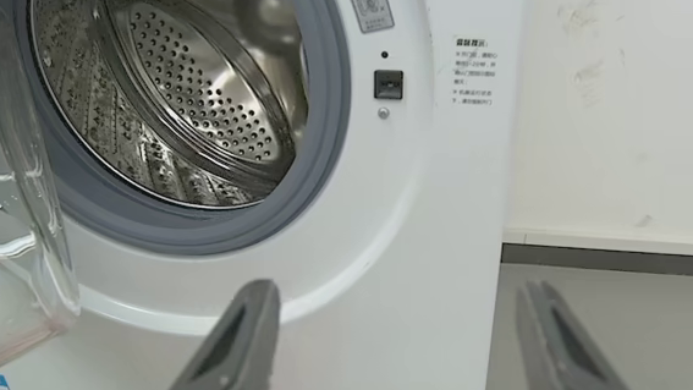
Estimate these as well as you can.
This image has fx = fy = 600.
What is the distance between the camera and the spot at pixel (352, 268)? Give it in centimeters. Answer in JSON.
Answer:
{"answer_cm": 55.2}
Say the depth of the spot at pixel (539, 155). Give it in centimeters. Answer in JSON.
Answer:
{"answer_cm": 107.4}
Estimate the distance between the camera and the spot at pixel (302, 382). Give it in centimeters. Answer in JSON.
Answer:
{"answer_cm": 60.7}
